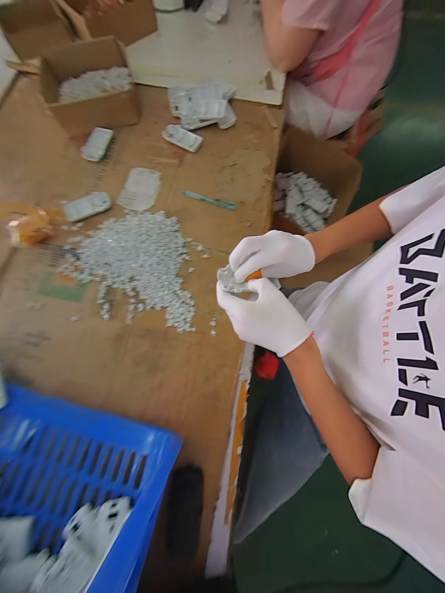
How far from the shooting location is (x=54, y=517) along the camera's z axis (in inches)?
12.09

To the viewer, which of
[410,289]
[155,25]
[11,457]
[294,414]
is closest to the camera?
[410,289]

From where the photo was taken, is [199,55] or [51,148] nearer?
[51,148]

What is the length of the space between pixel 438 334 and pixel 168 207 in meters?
0.49

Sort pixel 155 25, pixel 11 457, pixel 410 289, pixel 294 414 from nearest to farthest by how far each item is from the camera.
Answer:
pixel 410 289
pixel 11 457
pixel 294 414
pixel 155 25

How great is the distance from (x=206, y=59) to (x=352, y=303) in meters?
0.83

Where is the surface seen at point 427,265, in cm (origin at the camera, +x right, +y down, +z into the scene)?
(20.9, -3.2, 20.6)

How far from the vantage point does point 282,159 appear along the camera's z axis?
2.484ft

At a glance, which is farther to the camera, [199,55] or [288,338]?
[199,55]

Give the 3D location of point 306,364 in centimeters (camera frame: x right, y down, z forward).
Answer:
(11.0, 8.9, 26.5)

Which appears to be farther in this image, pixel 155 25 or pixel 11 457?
pixel 155 25

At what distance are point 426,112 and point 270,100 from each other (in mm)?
1619

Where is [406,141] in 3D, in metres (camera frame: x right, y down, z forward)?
(1.231, -1.042, 1.355)

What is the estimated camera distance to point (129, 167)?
48.8 cm

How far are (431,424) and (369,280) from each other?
0.540 feet

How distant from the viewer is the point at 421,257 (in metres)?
0.21

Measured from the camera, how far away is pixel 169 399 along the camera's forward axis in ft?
1.23

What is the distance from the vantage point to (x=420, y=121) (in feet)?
4.39

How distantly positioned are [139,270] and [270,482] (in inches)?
21.96

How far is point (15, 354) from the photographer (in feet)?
1.28

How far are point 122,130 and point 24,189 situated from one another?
0.27 m

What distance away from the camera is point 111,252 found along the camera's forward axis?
0.42 meters

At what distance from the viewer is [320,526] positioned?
0.88 metres
